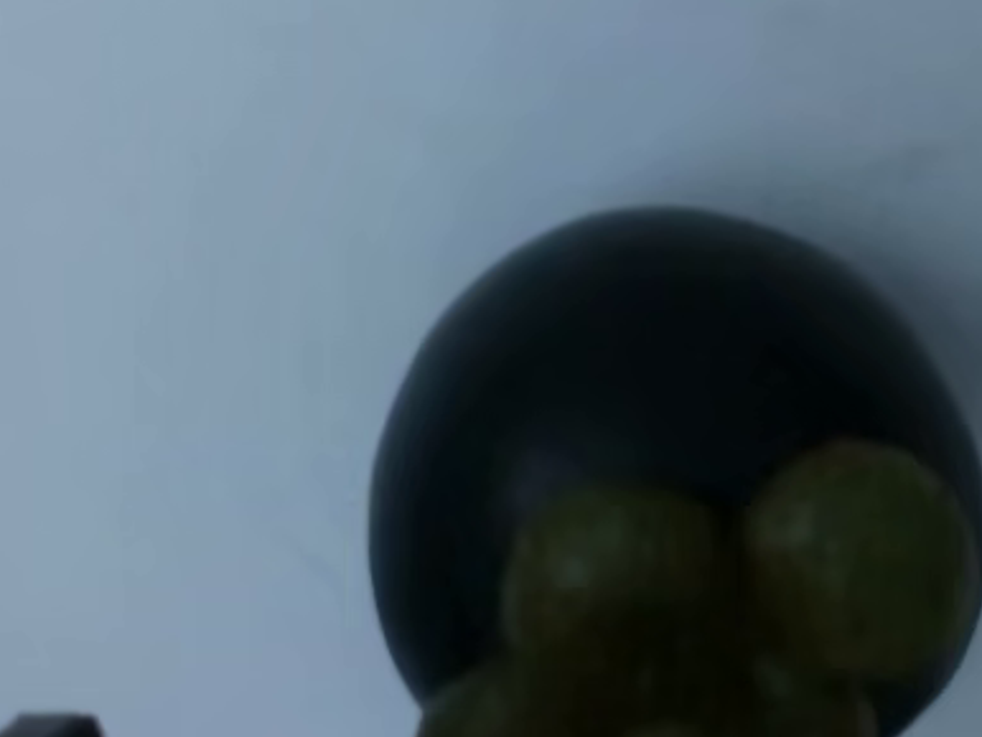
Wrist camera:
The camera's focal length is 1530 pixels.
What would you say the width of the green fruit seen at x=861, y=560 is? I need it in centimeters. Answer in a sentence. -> The green fruit seen at x=861, y=560 has a width of 1.8 centimeters.
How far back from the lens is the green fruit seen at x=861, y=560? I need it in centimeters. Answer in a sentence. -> From where the picture was taken, the green fruit seen at x=861, y=560 is about 12.5 centimeters away.
